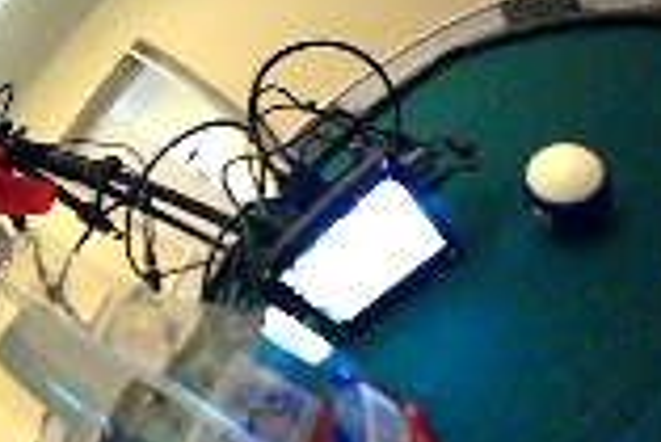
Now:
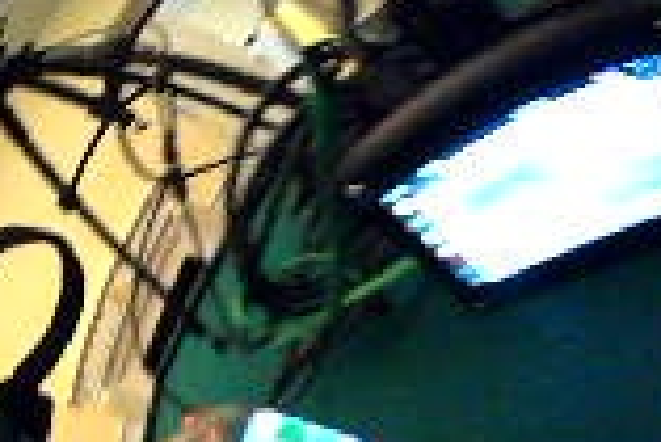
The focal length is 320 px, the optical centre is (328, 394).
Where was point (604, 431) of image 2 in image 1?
[414, 371]
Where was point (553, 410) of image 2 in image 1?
[388, 372]
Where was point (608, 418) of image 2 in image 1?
[415, 364]
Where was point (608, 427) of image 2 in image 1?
[416, 368]
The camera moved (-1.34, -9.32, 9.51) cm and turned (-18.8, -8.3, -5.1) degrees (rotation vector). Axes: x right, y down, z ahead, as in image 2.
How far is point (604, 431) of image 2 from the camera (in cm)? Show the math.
Match in image 1: (414, 371)
Lens distortion: too large to triangulate
Depth ~ 10.0 cm
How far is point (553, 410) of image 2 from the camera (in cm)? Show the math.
Match in image 1: (388, 372)
Lens distortion: too large to triangulate
Depth ~ 11.9 cm
